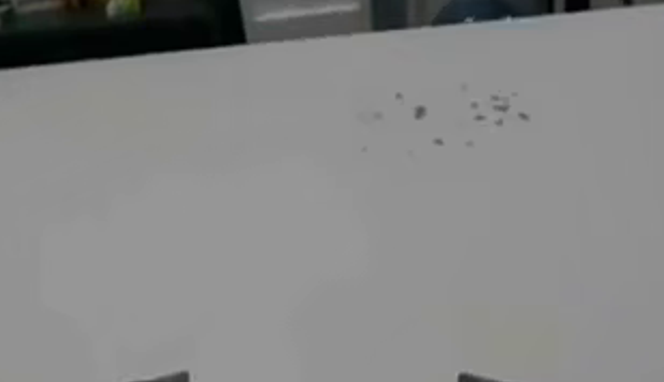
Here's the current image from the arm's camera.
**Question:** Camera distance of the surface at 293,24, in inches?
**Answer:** Approx. 64.0 inches.

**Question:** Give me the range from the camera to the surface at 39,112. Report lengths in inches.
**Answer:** Approx. 22.7 inches.

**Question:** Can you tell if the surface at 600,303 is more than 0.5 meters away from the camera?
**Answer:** No.

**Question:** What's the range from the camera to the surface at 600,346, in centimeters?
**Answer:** Approx. 31.5 centimeters.

